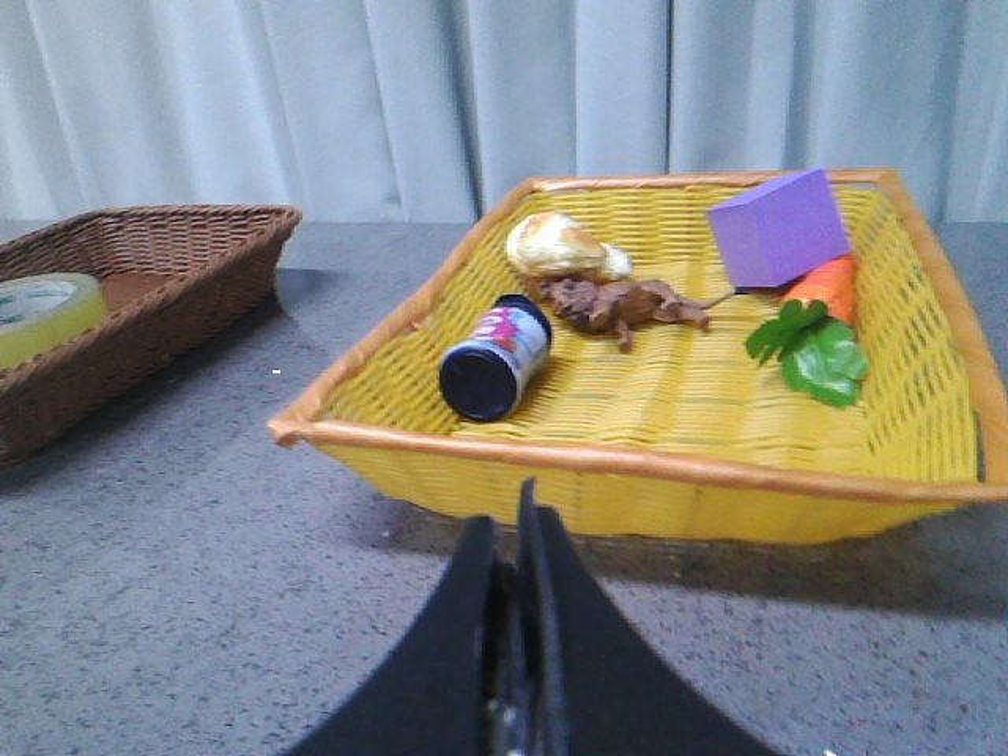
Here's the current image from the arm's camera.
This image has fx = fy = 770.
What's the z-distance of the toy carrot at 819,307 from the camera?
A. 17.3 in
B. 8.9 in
A
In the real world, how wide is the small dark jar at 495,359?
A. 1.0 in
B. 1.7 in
B
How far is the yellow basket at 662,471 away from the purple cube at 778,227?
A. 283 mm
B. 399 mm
A
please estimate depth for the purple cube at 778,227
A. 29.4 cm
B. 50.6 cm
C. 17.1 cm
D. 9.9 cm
B
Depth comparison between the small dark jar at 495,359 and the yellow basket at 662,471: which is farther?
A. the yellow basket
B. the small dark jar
B
